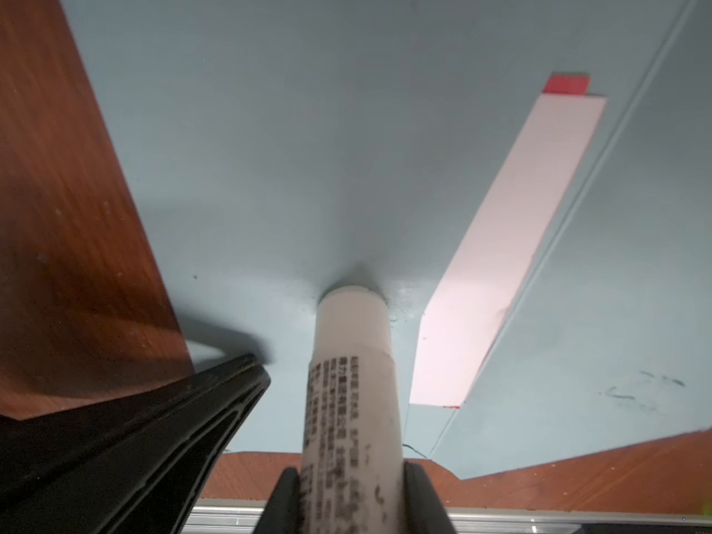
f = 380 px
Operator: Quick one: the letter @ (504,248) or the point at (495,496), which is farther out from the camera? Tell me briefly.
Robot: The point at (495,496).
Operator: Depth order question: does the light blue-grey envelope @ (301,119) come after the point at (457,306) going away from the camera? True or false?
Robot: False.
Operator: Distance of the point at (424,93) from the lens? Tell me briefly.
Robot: 7.9 centimetres or so.
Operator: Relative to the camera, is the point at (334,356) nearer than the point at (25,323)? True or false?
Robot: True.
